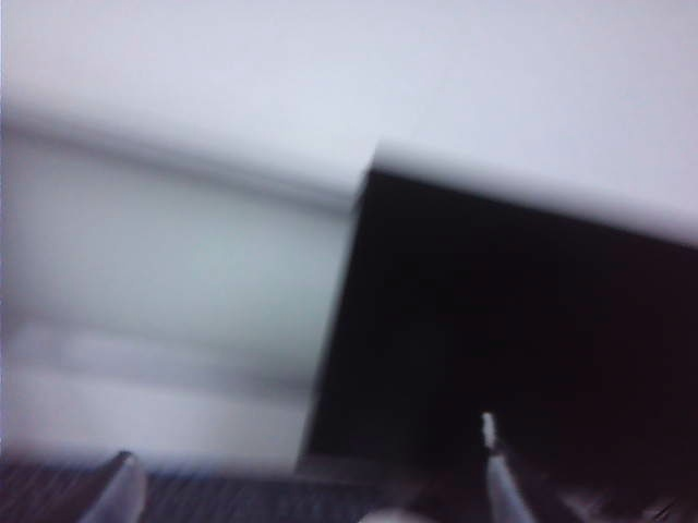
Q1. Depth to the spot at x=671, y=177, please.
A1. Its depth is about 64.8 centimetres.

Q2. Compute the depth difference, the spot at x=160, y=306 minus the spot at x=183, y=109.
A2. The gap is 9.5 centimetres.

Q3. depth of the spot at x=680, y=184
A3. Looks like 65.2 centimetres.

